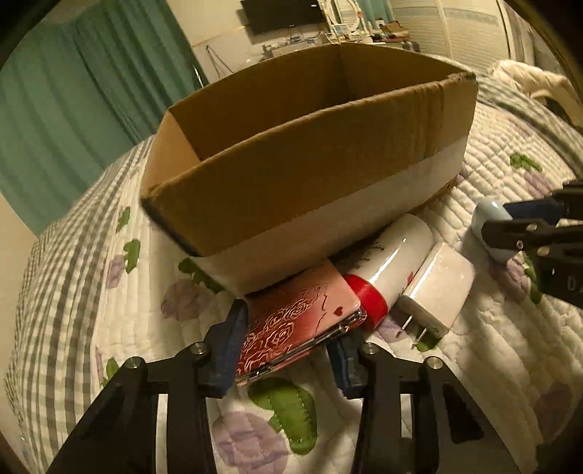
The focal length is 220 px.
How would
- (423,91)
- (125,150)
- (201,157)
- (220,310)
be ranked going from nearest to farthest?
(423,91) → (220,310) → (201,157) → (125,150)

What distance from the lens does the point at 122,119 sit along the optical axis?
4.650ft

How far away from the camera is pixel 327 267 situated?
0.402 ft

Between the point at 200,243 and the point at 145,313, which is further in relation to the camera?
the point at 145,313

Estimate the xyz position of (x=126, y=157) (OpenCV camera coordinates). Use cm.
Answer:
(-40.5, -23.9, 44.0)

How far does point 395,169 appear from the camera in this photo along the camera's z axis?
9.8 centimetres

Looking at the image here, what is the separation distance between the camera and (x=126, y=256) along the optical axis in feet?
0.669

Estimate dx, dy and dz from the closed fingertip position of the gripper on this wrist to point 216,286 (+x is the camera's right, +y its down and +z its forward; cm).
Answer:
(-4.9, -0.8, 2.8)

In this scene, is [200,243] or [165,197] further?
[200,243]

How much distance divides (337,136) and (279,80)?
0.633ft

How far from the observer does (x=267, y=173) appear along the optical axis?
0.252 ft

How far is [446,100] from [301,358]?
0.546ft

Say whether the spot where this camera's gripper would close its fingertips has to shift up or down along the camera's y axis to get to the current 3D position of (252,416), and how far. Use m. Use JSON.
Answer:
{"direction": "down", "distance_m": 0.057}

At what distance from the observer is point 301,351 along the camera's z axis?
89 millimetres

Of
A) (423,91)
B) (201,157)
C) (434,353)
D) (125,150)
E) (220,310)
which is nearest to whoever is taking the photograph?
(423,91)

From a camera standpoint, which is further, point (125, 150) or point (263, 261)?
point (125, 150)

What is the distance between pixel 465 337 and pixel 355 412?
82 millimetres

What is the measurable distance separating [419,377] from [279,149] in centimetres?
9.8

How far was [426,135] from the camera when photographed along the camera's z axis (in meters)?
0.089

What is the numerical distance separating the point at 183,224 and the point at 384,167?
0.093 meters

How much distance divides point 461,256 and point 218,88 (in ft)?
0.861

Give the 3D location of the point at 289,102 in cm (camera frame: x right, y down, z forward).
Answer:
(0.8, -17.3, 22.2)

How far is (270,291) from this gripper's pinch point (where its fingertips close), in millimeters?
13

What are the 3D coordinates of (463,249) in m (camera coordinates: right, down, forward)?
(0.136, 0.000, 0.129)

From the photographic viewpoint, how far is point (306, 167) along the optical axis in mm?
80

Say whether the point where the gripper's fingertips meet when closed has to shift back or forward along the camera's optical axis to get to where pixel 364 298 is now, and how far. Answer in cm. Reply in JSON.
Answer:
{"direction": "back", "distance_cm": 2.2}

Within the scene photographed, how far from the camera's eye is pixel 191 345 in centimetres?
7.5
